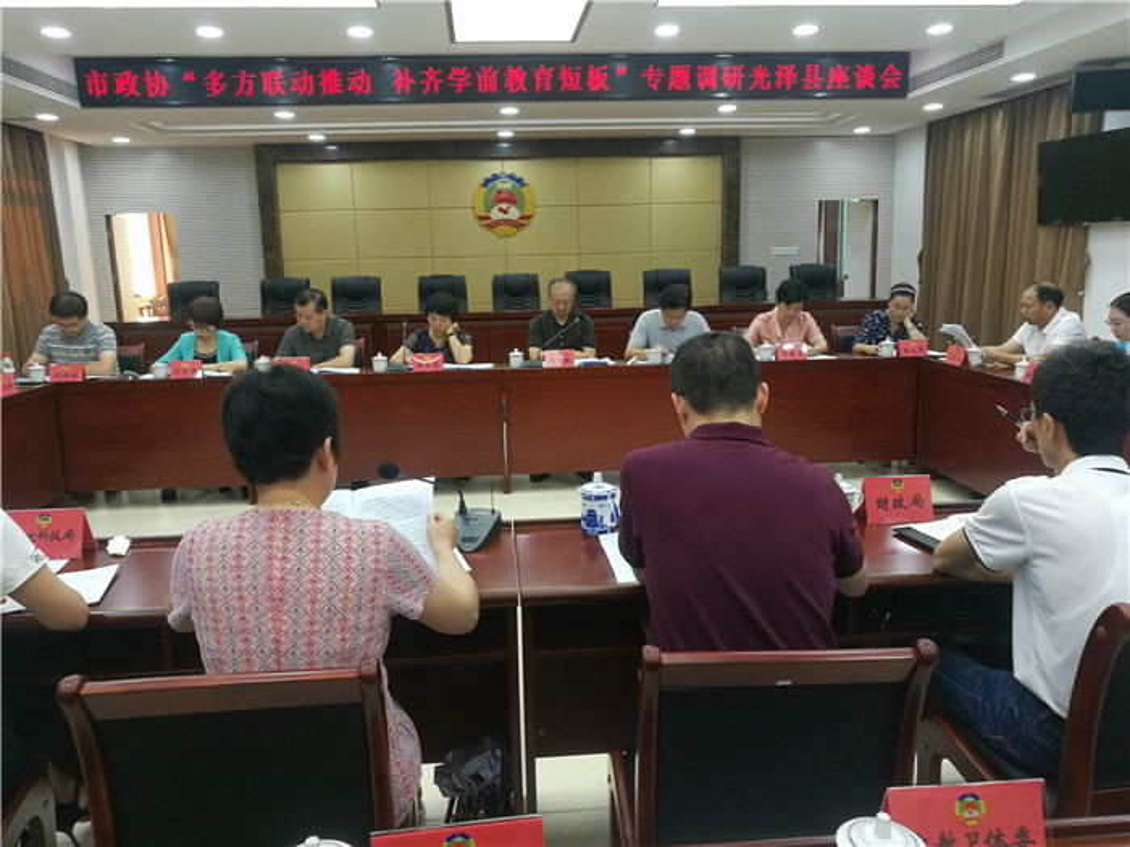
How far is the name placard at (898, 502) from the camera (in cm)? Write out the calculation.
Edges: (864, 499), (932, 500)
Physical size across the line of sight ≈ 16.6 cm
Size in pixels = √((932 - 864)² + (500 - 499)²) = 68 px
Focal length ≈ 880 px
Depth = focal length × physical size / size in pixels = 880 × 16.6 / 68 = 214.8 cm
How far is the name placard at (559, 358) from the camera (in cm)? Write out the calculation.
Edges: (542, 359), (575, 358)
Physical size across the line of sight ≈ 19.8 cm
Size in pixels = √((575 - 542)² + (359 - 358)²) = 33 px
Depth = focal length × physical size / size in pixels = 880 × 19.8 / 33 = 528.0 cm
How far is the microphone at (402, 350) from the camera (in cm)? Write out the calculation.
Edges: (405, 323), (389, 365)
Physical size across the line of sight ≈ 26.2 cm
Size in pixels = √((405 - 389)² + (365 - 323)²) = 45 px
Depth = focal length × physical size / size in pixels = 880 × 26.2 / 45 = 512.4 cm
